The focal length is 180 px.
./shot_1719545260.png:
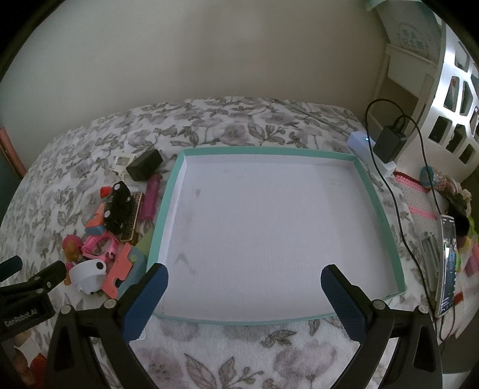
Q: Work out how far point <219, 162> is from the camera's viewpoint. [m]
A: 0.285 metres
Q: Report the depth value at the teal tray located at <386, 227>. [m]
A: 0.197 metres
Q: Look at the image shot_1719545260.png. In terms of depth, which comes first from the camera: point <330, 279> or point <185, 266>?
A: point <330, 279>
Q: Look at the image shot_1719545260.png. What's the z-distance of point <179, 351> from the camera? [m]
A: 0.143 metres
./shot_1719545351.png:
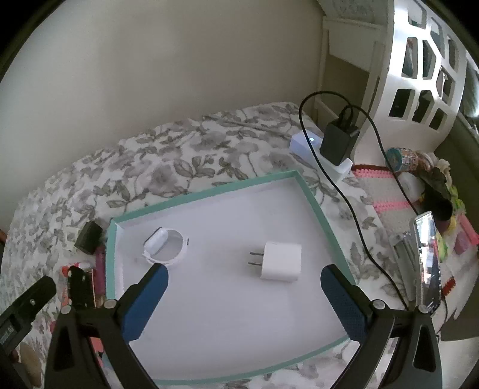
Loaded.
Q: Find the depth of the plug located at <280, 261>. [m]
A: 0.190 metres
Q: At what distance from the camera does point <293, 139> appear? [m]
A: 0.304 metres
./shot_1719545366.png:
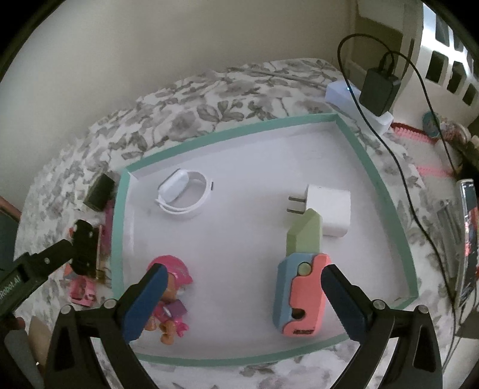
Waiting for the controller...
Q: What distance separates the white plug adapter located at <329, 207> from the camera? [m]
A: 0.146 metres
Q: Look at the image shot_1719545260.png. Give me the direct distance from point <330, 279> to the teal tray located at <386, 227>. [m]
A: 0.186 metres
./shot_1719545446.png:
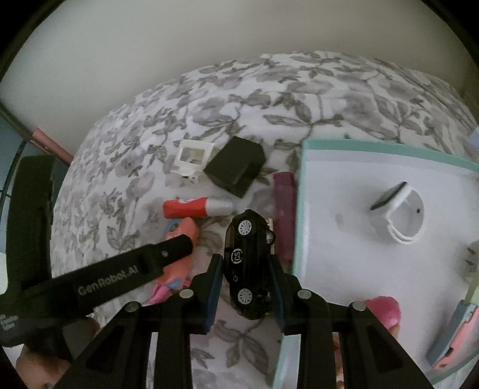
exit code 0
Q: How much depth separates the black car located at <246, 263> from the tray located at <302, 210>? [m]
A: 0.022 metres
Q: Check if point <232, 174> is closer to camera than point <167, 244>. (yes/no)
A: no
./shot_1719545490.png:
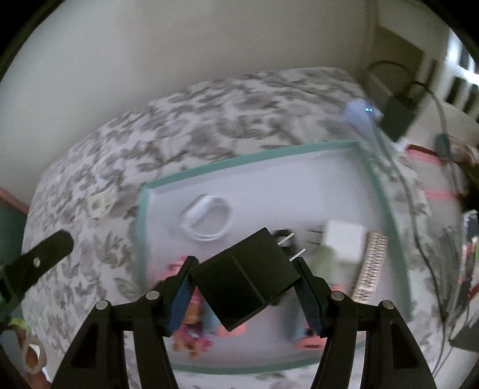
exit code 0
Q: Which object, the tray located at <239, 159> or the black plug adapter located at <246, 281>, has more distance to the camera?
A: the tray
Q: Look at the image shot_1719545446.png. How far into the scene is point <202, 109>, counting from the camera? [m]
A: 0.261 metres
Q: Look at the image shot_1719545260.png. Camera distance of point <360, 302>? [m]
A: 0.062 metres
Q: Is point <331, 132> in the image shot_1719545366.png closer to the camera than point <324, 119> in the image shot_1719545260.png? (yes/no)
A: yes
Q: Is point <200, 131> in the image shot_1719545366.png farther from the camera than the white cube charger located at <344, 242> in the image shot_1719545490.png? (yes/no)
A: yes
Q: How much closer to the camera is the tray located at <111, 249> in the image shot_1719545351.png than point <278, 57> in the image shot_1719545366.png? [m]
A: 0.134 metres
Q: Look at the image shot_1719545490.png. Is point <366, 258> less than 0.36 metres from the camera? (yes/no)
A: yes
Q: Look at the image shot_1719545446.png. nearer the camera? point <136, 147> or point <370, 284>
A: point <370, 284>
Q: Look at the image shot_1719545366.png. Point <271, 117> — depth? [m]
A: 0.240 metres
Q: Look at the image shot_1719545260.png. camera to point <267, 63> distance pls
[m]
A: 0.393 metres
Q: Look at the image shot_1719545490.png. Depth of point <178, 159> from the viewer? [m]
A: 0.264 metres
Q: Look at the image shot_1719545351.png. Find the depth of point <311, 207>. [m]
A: 0.246 metres
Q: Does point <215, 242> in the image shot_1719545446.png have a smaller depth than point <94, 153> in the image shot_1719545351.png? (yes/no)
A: yes
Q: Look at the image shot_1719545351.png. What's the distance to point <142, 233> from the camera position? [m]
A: 0.247 metres
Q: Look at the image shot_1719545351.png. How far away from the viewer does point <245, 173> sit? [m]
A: 0.299 metres
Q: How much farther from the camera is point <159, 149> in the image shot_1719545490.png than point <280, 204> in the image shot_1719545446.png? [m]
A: 0.114 metres
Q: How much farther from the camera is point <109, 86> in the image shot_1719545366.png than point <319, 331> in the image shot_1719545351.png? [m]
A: 0.158 metres
